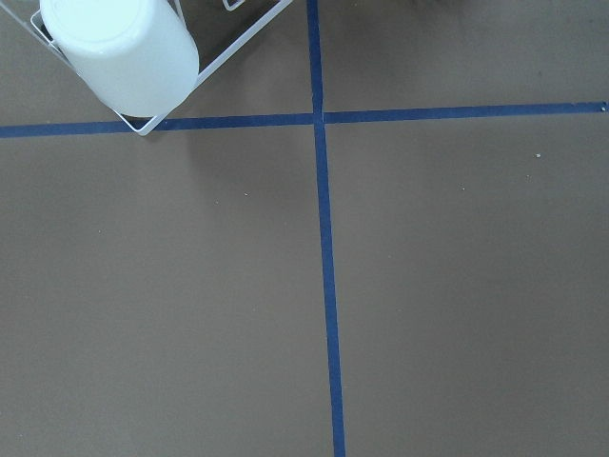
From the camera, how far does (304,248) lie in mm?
401

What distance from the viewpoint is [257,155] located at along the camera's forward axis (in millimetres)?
400

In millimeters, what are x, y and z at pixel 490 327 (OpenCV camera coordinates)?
(171, 89, 408)

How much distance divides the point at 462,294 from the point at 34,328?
38.4cm

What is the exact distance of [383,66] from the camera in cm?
40.8

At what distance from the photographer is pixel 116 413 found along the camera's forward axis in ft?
1.277

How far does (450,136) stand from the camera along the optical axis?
0.410 meters

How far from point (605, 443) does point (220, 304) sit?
1.254ft

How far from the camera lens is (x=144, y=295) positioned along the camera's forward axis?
39.2 cm

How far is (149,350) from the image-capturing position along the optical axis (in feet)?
1.285

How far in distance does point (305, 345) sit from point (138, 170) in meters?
0.216

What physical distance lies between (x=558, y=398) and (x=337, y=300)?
0.226 m

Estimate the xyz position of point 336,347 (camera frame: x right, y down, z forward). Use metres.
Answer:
(0.028, 0.105, 0.400)

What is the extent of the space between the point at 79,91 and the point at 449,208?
0.350m

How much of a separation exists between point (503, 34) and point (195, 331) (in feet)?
1.297

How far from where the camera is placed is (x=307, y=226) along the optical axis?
401mm

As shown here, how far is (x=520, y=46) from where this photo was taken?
1.363ft

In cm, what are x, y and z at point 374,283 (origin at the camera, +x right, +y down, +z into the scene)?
(6.3, 4.7, 40.3)
